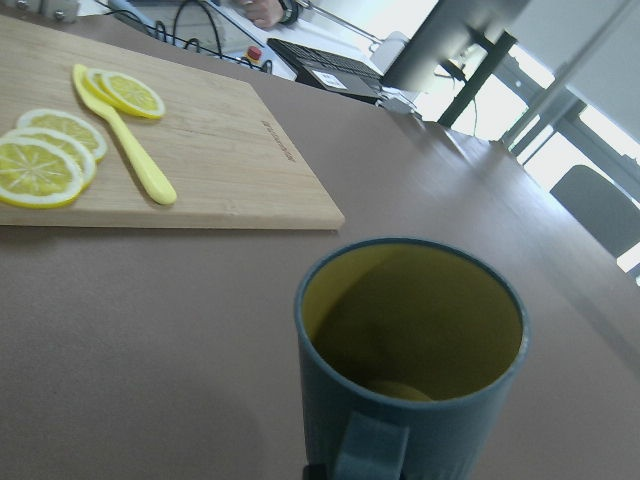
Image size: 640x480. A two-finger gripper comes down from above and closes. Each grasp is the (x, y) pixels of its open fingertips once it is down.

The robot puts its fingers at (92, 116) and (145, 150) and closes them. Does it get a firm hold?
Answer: No

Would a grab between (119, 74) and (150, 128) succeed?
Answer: Yes

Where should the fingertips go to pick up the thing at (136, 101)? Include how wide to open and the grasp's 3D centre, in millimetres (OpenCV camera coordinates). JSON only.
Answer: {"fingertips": [[88, 130], [147, 137]], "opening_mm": 47, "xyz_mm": [-160, -86, 370]}

